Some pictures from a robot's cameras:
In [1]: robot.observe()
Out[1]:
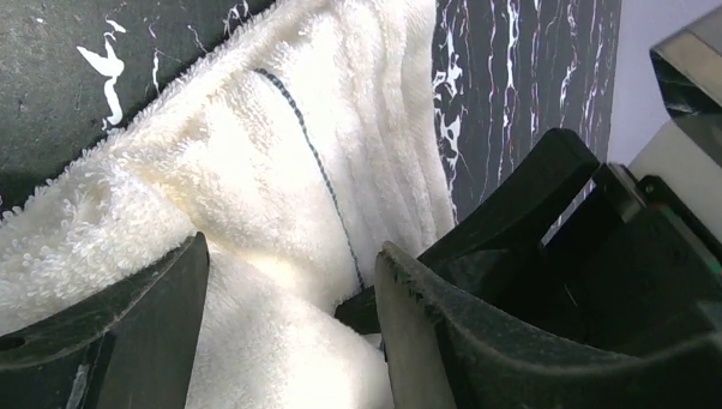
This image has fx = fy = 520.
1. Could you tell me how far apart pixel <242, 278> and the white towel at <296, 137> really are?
Straight line: 50 mm.
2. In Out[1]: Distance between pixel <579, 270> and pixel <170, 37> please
approx 169 mm
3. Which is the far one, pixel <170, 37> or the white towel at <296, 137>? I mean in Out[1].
The more distant is the white towel at <296, 137>.
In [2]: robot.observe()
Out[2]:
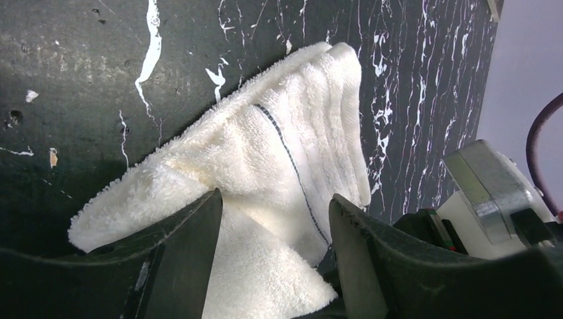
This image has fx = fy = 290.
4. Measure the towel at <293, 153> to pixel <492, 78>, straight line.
740 mm
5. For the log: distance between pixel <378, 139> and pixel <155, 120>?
243 mm
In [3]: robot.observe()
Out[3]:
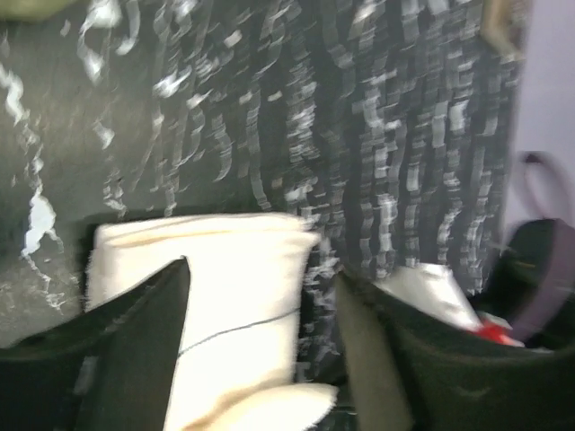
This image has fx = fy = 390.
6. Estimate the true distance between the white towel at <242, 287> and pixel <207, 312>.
About 29 mm apart.
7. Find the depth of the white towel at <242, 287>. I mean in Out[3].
Close to 252 mm.
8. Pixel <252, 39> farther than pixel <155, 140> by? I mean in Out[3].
About 37 mm further away.
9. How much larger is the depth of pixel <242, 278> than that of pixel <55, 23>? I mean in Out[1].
By about 38 mm.
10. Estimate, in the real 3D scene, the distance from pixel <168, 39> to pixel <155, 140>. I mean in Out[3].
I'd say 54 mm.
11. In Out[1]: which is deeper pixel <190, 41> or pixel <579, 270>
My answer is pixel <579, 270>.
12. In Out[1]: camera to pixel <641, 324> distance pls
I'd estimate 183 mm.
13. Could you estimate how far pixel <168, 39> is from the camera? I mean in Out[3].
201 mm.
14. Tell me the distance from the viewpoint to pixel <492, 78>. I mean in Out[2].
About 683 mm from the camera.
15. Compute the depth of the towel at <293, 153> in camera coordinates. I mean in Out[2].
Its depth is about 186 mm.
